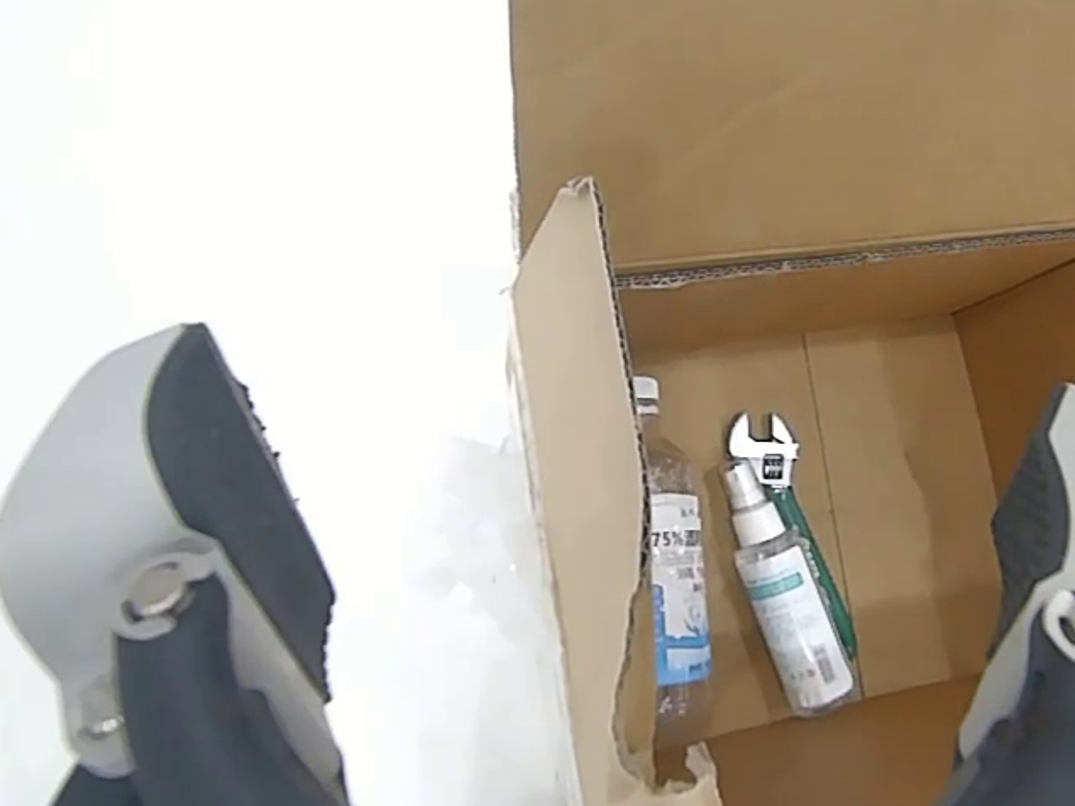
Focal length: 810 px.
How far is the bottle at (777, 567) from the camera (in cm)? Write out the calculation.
True size ≈ 14.3 cm
Endpoints: (740, 460), (827, 710)
Size in the image = √((827 − 740)² + (710 − 460)²) = 265 px
Depth = focal length × true size / size in the image = 810 × 14.3 / 265 = 43.7 cm
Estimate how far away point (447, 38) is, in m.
0.502
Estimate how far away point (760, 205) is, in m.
0.321
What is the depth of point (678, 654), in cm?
39.8
